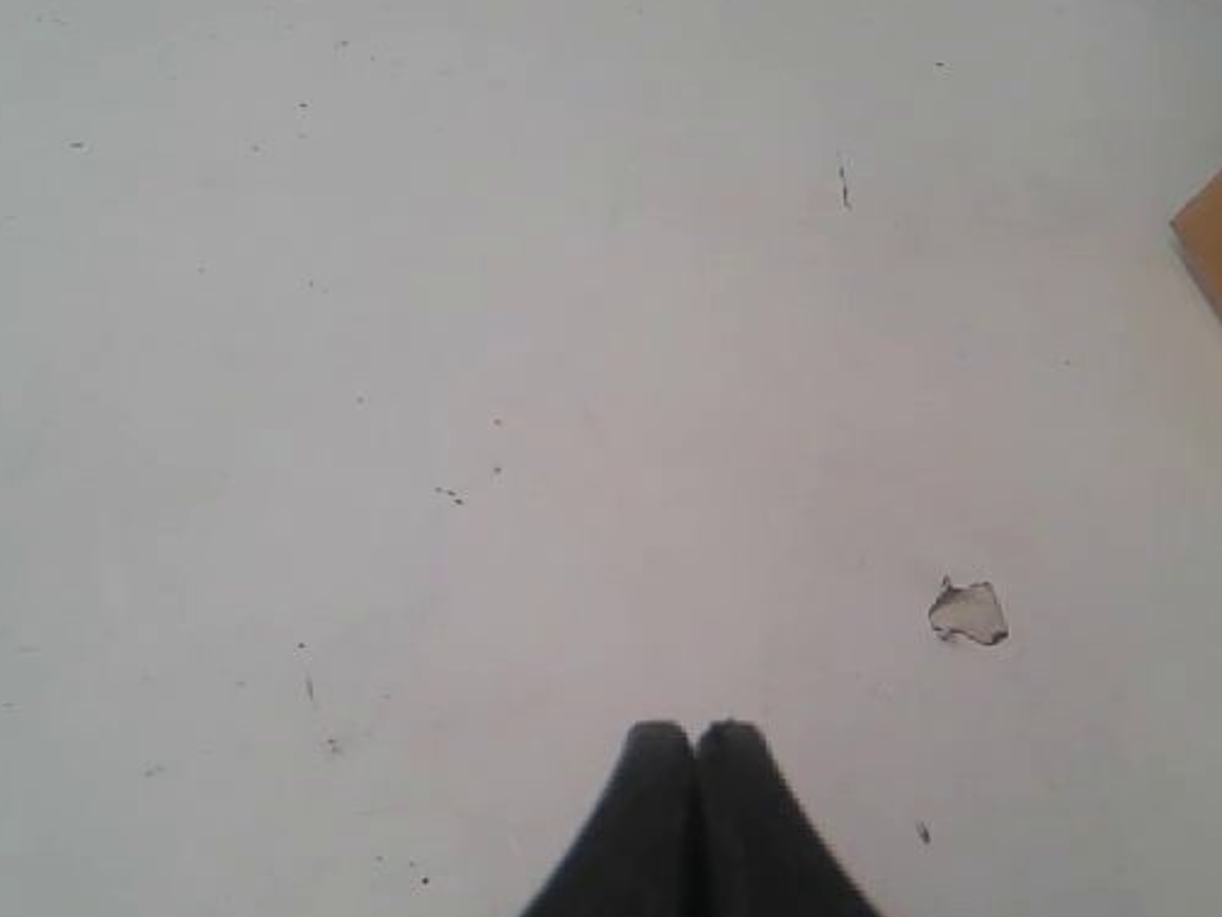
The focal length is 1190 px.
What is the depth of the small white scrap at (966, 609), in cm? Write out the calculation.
Physical span ~ 1.9 cm
Opposite edges: (932, 606), (1002, 614)
Span in the image = sqrt((1002 - 932)**2 + (614 - 606)**2) = 70 px
Depth = focal length * physical span / span in the image = 1190 * 1.9 / 70 = 32.3 cm
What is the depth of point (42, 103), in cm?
43.3
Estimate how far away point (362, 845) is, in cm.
24.7
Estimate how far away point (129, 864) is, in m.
0.24
